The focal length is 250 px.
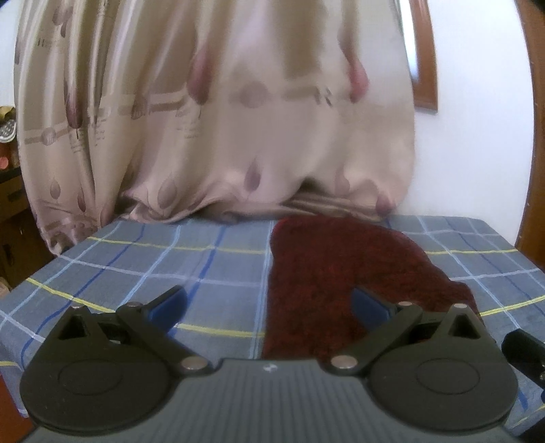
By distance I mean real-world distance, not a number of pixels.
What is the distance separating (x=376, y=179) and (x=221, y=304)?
501mm

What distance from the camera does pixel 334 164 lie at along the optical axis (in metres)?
0.590

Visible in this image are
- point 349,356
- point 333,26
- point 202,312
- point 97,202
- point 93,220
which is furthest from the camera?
point 93,220

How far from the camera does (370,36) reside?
1.606 feet

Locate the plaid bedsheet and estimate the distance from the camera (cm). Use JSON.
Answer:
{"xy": [136, 259], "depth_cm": 45.1}

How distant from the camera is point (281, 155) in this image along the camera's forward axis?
61.1 centimetres

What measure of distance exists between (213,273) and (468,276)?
0.485 metres

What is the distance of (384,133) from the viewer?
0.590 metres

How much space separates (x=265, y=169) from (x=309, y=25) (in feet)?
1.309

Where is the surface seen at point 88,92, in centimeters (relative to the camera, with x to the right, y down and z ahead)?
(-56.5, -41.9, 55.9)

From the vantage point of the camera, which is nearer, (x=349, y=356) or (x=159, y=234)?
(x=349, y=356)

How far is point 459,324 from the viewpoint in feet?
0.243

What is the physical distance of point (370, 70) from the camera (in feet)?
1.748

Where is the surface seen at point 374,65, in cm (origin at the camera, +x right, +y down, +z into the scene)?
(27.2, -41.9, 52.4)

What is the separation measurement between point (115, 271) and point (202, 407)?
455 millimetres

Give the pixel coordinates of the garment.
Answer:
[273,273]

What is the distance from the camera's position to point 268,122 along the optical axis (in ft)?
2.034

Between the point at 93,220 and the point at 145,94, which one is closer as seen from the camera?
the point at 145,94

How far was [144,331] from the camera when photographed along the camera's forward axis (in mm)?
72
